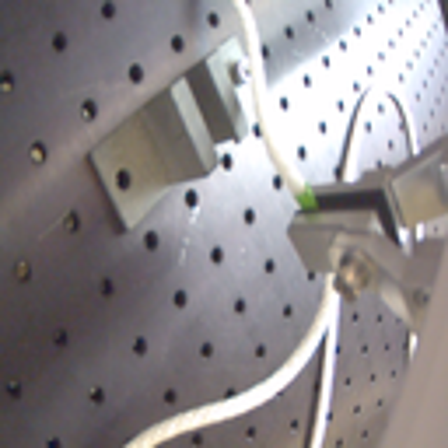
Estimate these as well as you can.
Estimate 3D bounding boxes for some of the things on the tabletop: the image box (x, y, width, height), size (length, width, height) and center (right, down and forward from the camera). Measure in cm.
- metal bracket: [91, 80, 126, 151], [3.4, 2.8, 2.9], [-2.8, -1.8, 13.8] cm

